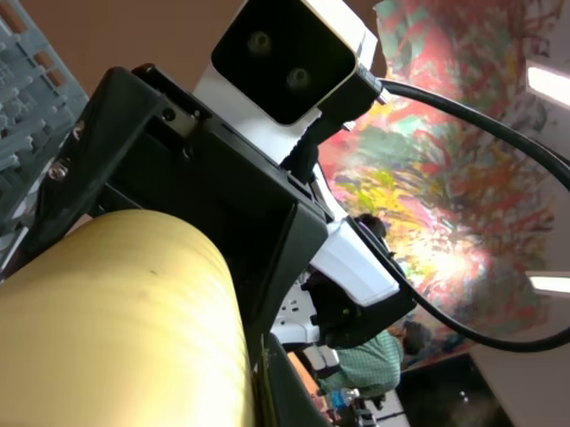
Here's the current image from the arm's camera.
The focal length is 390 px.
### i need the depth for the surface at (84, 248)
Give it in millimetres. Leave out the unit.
76

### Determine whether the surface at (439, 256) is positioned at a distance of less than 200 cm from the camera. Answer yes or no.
no

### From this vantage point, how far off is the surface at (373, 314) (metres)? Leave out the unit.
0.445

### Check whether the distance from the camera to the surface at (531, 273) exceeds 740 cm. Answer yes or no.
no

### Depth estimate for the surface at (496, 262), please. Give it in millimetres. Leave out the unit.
3771

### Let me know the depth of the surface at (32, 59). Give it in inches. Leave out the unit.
23.3

